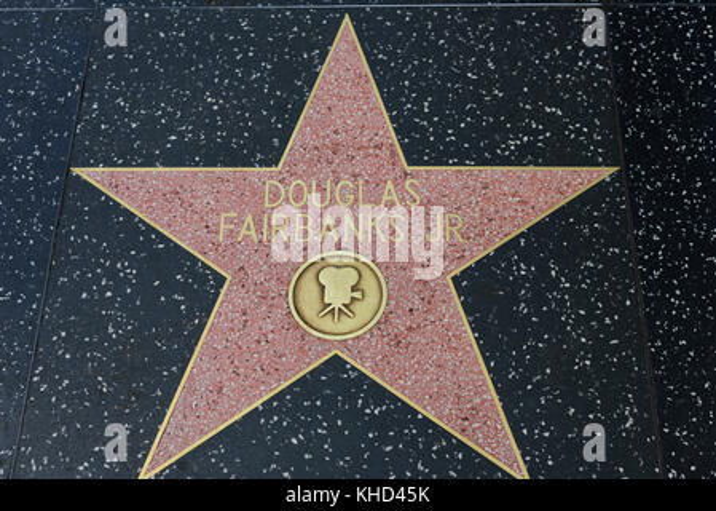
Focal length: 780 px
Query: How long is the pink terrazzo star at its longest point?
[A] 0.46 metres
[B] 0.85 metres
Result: [B]
